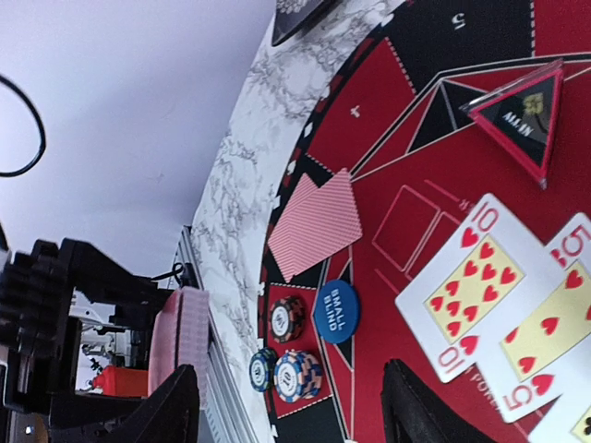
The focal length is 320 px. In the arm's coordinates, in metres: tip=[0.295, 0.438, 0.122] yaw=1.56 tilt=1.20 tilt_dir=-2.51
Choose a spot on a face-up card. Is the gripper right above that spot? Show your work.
Face-up card: at (487, 267)
Spot straight below the gripper: (452, 353)
Error right in the image ≈ 0.028 m
Error up in the image ≈ 0.042 m
Image right, in the arm's axes = (cos(yaw), sin(yaw)) = (cos(1.56), sin(1.56)) = (0.011, 1.000)
Image up, in the arm's axes = (-sin(yaw), cos(yaw)) = (-1.000, 0.011)
Move = error right × image right + error up × image up = 0.028 × (0.011, 1.000) + 0.042 × (-1.000, 0.011) = (-0.042, 0.028) m
Goal = tip + move = (0.295, 0.438) + (-0.042, 0.028) = (0.253, 0.466) m
Length of the move = √((-0.042)² + 0.028²) = 0.050 m
Lined up (within 0.02 m)? 0.050 ≥ 0.02, so no
